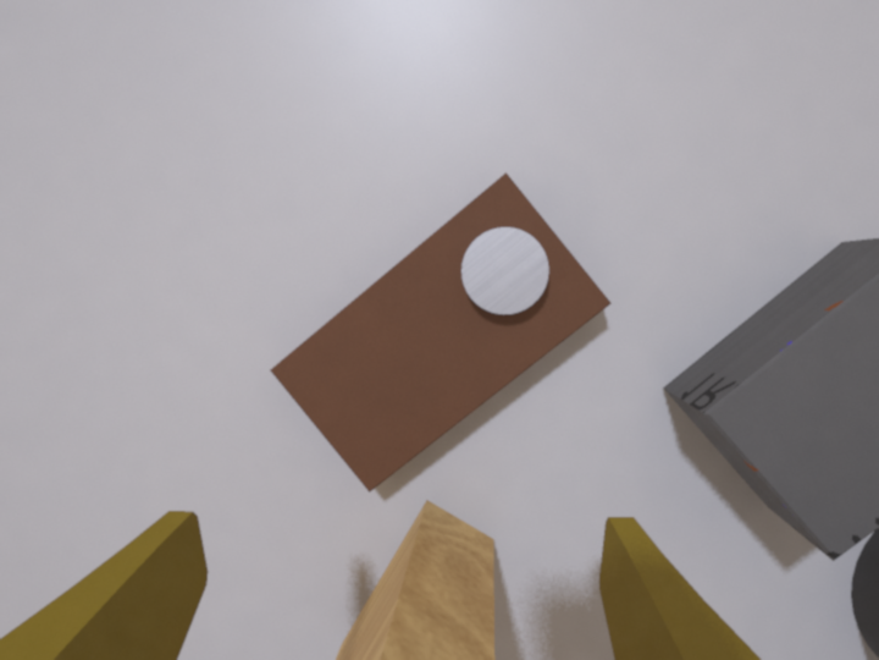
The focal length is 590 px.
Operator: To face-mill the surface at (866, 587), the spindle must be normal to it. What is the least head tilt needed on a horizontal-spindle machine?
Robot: 0 degrees
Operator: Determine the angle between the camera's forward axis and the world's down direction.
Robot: 7 degrees
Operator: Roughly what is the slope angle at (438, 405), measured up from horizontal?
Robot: 0 degrees
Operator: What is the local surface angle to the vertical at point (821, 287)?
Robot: 0 degrees
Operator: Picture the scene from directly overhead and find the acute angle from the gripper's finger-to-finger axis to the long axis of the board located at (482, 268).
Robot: 39 degrees
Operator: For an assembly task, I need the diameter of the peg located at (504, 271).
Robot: 0.024m
